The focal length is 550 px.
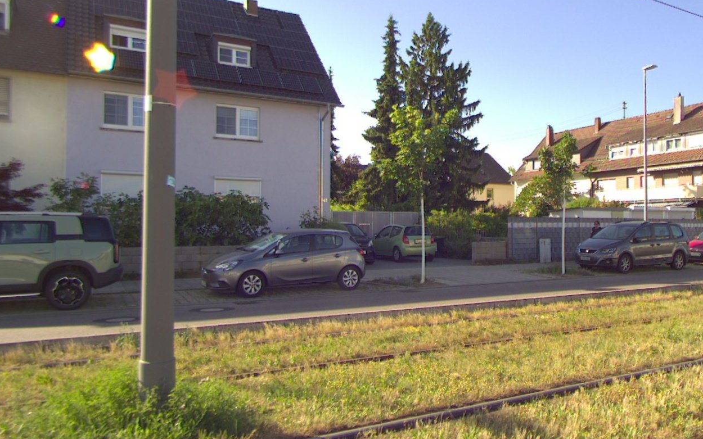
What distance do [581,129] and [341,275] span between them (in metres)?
50.6

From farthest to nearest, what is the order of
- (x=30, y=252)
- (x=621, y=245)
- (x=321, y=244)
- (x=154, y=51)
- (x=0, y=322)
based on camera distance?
(x=621, y=245)
(x=321, y=244)
(x=30, y=252)
(x=0, y=322)
(x=154, y=51)

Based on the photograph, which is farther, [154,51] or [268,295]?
[268,295]

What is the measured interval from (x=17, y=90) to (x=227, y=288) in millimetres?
12102

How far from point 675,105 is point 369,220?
35.4 m

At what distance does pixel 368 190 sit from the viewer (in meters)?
32.4

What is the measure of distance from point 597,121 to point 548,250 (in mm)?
39065

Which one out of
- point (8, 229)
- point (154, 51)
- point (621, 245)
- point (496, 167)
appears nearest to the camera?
point (154, 51)

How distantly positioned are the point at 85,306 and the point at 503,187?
69.0 metres

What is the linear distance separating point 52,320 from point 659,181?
44.3 metres

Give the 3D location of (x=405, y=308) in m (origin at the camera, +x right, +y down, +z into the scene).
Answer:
(0.91, 1.42, 9.19)

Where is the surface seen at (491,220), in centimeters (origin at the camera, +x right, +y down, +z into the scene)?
(775, 5, 2999)

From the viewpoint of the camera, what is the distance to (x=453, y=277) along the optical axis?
15.6 meters

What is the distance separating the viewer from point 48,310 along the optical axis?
10.9m

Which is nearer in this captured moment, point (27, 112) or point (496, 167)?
point (27, 112)

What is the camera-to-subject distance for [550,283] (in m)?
14.1

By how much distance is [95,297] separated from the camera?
40.4ft

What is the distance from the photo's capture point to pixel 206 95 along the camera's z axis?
72.5 ft

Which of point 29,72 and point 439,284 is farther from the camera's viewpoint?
point 29,72

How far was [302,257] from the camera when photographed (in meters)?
13.5

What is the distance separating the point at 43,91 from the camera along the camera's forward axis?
19715 mm

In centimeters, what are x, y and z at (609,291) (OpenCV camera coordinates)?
(554, 148, 1145)

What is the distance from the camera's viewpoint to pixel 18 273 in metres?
10.8
